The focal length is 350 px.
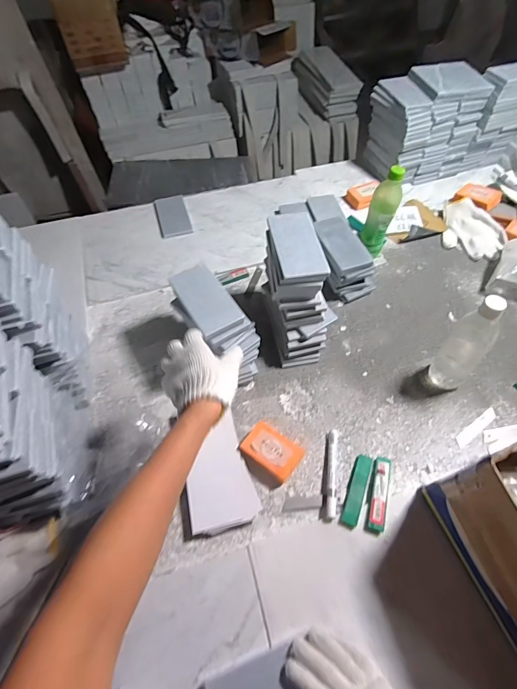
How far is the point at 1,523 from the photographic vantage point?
514 millimetres

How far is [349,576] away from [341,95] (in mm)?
2088

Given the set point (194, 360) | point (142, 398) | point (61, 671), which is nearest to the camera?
point (61, 671)

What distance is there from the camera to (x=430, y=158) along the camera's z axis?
0.97 m

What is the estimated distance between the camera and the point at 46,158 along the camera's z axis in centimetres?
170.1

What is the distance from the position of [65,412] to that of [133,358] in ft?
0.68

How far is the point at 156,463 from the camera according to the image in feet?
1.05

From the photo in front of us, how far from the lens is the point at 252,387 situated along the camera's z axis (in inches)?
26.66

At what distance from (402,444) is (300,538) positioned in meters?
0.24

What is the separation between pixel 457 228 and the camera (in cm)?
90.3

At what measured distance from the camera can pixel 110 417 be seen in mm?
648

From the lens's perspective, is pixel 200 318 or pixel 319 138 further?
pixel 319 138

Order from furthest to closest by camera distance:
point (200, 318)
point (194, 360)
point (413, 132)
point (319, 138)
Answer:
point (319, 138) > point (413, 132) > point (200, 318) > point (194, 360)

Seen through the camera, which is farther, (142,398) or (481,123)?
(481,123)

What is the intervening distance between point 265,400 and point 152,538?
39.2 centimetres

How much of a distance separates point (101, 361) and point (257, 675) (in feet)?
1.87

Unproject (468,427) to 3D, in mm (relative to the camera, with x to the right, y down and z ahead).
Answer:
(381, 151, 626)

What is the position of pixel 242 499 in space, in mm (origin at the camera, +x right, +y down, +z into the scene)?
(-26, 247, 552)

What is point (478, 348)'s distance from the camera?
0.62 meters

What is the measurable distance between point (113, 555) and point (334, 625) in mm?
377

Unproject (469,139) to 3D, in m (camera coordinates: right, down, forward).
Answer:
(0.587, -0.571, 0.970)

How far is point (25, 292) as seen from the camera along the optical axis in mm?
493

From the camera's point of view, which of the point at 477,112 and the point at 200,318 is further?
the point at 477,112
